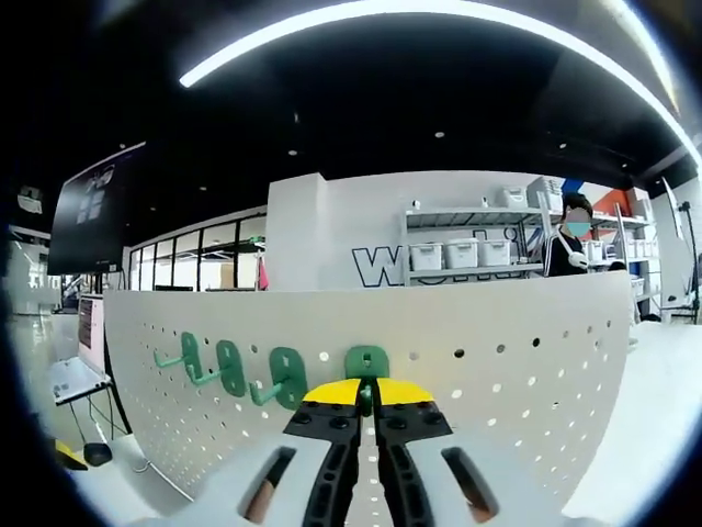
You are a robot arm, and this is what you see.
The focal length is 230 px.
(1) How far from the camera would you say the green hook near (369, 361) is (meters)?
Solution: 0.12m
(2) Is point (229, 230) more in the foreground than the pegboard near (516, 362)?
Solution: No
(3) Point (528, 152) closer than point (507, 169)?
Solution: Yes
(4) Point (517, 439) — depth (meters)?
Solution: 0.10m
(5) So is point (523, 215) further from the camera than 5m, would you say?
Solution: No
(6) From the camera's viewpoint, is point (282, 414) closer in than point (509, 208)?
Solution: Yes
